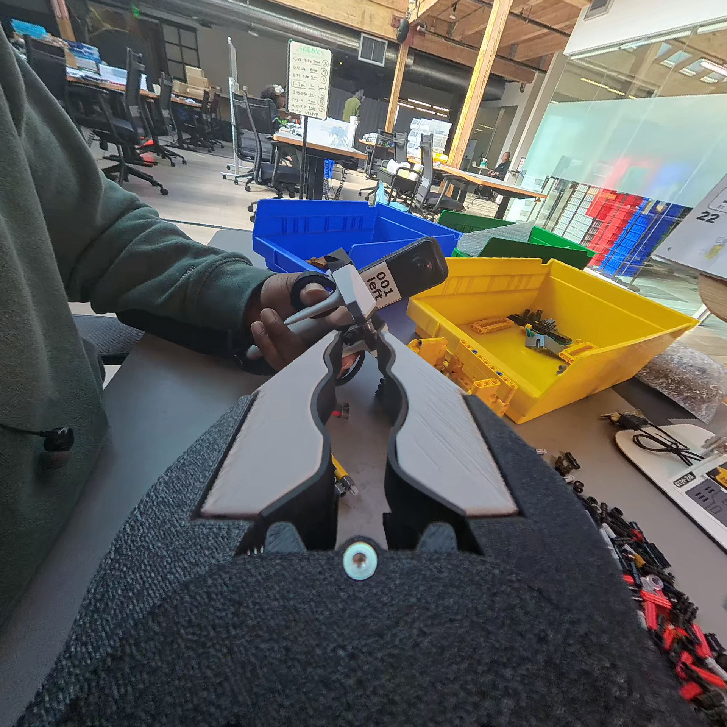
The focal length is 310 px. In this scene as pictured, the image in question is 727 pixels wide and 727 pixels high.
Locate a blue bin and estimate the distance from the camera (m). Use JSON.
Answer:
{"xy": [334, 232], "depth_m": 0.591}

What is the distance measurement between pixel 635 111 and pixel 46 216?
18.937ft

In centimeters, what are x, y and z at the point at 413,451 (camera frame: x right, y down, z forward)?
(1.3, 2.2, 7.6)

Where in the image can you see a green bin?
(551, 244)

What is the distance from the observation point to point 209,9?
4.985m

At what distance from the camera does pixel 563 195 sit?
15.800ft

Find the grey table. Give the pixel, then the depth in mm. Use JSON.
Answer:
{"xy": [157, 413], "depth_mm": 249}

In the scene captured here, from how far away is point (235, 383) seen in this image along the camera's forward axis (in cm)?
29.6

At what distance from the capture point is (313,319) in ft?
0.794

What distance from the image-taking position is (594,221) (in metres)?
4.356

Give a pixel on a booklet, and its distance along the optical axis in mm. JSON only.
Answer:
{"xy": [700, 500], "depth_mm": 273}

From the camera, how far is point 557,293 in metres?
0.513

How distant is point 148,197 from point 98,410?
382.2 cm

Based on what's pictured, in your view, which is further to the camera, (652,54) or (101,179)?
(652,54)

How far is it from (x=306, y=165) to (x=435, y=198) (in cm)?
145.3

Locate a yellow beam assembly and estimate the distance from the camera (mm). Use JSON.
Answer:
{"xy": [464, 365], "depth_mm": 289}

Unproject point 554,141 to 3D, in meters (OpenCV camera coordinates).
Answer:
(2.968, -3.451, 4.749)

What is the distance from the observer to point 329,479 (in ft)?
0.238

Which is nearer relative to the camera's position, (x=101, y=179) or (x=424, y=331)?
(x=101, y=179)

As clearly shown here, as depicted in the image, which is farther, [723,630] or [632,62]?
[632,62]

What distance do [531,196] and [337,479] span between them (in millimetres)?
3588

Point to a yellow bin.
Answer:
[570,397]

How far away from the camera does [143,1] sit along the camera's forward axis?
4.743 m
